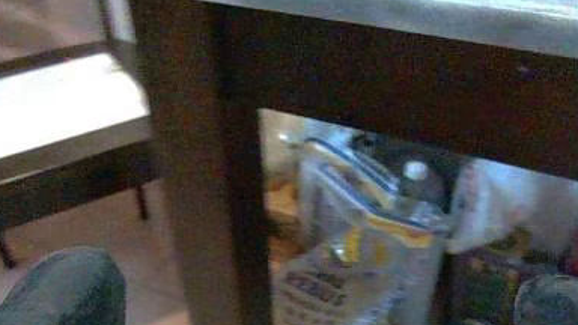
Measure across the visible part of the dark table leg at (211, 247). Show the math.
Physical span ≈ 7.9 cm
Edge pixels: (178, 253), (266, 239)
Span in the image = √((266 − 178)² + (253 − 239)²) = 89 px
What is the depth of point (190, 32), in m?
0.39
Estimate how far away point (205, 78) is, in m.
0.41
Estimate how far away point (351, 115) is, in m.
0.38
